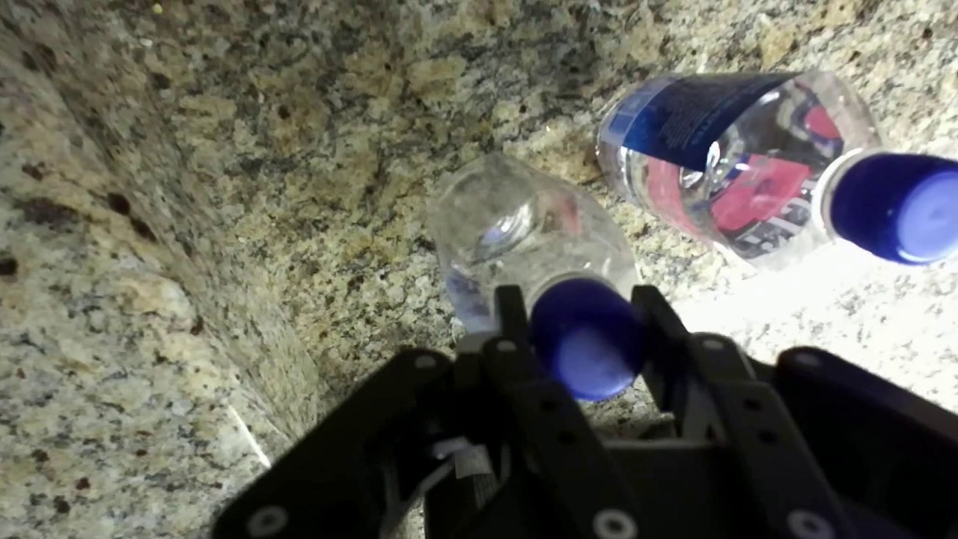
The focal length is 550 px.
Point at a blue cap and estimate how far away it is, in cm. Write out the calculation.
Position in the image: (584, 320)
Endpoints: (543, 294), (634, 380)
Size in the image = √((634 - 543)² + (380 - 294)²) = 125 px
Actual size ≈ 3.4 cm
Distance = focal length · actual size / size in the image = 550 · 3.4 / 125 = 15.0 cm
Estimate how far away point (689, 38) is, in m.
0.298
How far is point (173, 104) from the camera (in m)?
0.273
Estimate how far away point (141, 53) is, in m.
0.264
